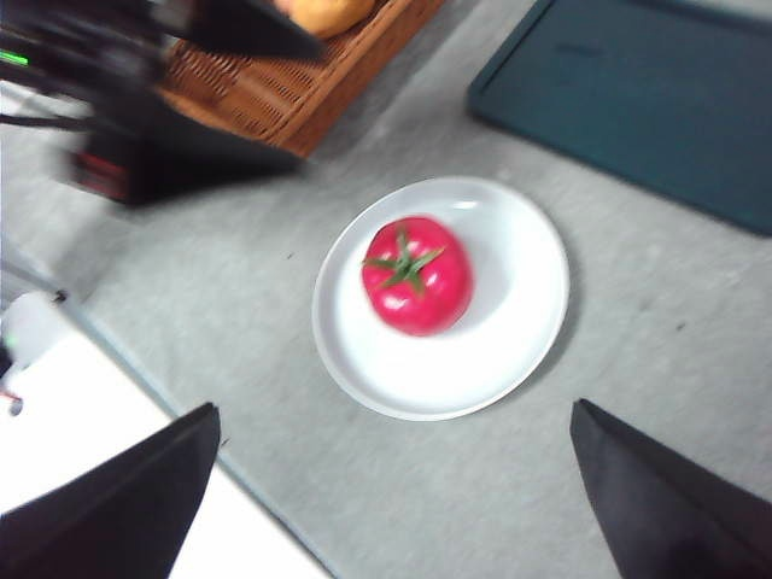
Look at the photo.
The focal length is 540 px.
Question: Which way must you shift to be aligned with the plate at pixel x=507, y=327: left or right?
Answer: That's right.

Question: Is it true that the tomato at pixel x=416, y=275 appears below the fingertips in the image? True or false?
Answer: False.

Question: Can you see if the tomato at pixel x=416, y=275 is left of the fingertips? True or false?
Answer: false

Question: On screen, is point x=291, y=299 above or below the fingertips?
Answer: In the photo, point x=291, y=299 is above the fingertips.

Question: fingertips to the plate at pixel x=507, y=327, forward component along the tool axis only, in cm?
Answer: That'd be 23.5 cm.

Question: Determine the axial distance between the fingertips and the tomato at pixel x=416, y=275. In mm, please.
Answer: Estimated 218 mm.

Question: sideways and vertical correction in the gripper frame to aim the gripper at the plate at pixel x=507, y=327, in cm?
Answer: Go 7.7 cm right and 8.9 cm down.

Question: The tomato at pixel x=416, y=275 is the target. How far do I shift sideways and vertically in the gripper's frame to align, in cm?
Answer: Shift 1.3 cm right and 4.5 cm down.

